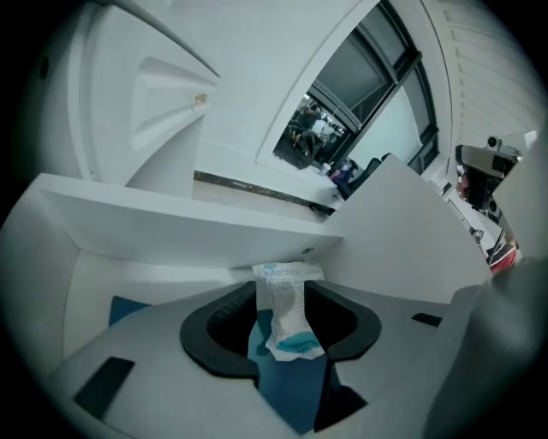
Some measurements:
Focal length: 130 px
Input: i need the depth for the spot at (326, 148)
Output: Roughly 1.429 m.
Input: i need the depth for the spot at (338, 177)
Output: Roughly 1.574 m.
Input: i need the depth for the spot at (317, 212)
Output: Roughly 1.690 m.
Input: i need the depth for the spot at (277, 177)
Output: Roughly 1.192 m.
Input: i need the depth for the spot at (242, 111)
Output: Roughly 0.704 m.
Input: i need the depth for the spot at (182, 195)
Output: Roughly 0.726 m.
